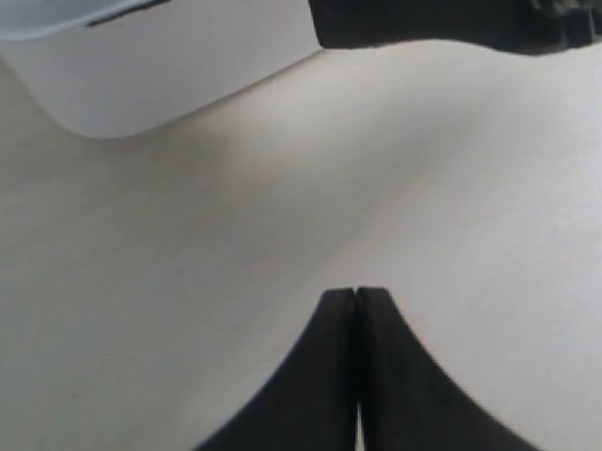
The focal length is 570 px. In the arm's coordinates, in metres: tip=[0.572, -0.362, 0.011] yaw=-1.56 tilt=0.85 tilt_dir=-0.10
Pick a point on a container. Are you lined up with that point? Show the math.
Container: pixel (129, 28)
Where the gripper would land if lowered vertically: (339, 362)
Error right in the picture ~ -0.053 m
Error up in the picture ~ 0.064 m
Picture right, in the arm's axes = (cos(yaw), sin(yaw)) = (cos(-1.56), sin(-1.56)) = (0.011, -1.000)
Picture up, in the arm's axes = (-sin(yaw), cos(yaw)) = (1.000, 0.011)
Move = error right * picture right + error up * picture up = -0.053 * (0.011, -1.000) + 0.064 * (1.000, 0.011) = (0.063, 0.054) m
Goal = tip + move = (0.572, -0.362) + (0.063, 0.054) = (0.635, -0.308) m
Distance to move = sqrt(0.063**2 + 0.054**2) = 0.083 m
Lined up (within 0.02 m)? 0.083 >= 0.02, so no
